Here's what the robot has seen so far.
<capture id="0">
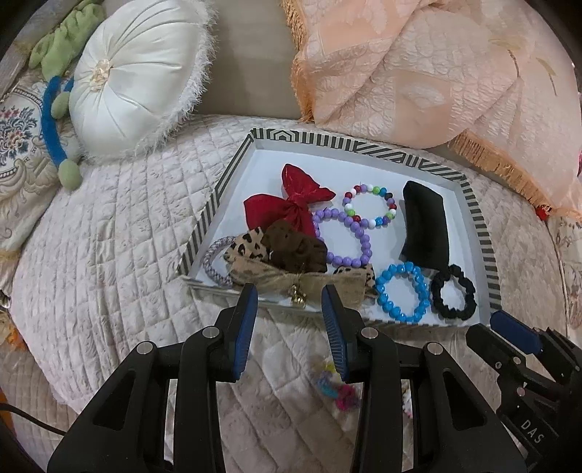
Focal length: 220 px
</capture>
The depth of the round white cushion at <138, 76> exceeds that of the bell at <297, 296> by 40 millimetres.
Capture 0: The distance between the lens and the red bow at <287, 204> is 225 millimetres.
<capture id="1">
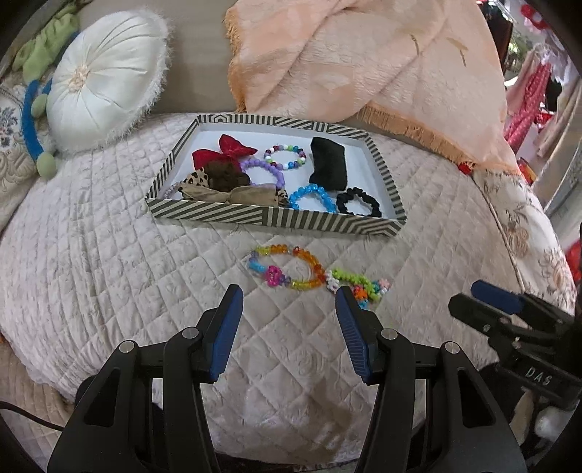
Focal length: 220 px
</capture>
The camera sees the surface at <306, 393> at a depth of 167 millimetres.
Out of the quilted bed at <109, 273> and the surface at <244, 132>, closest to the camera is the quilted bed at <109, 273>.
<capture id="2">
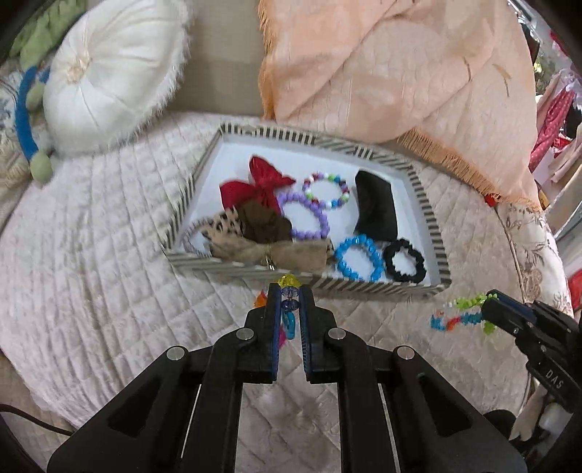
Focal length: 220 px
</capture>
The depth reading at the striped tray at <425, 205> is 297 millimetres.
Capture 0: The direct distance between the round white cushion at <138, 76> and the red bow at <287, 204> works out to 330 millimetres.
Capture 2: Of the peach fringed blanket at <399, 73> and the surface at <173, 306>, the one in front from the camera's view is the surface at <173, 306>.
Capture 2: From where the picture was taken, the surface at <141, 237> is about 228 millimetres away.
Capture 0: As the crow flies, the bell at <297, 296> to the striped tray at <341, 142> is 212 millimetres.
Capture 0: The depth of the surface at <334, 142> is 283 millimetres.
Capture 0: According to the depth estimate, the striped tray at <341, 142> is 279 millimetres from the camera.
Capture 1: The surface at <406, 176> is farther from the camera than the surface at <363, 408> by 224 millimetres.
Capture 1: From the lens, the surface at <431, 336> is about 205 millimetres away.
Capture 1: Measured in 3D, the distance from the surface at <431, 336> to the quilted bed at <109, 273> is 384 millimetres.
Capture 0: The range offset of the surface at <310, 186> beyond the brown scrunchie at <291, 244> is 74 millimetres.
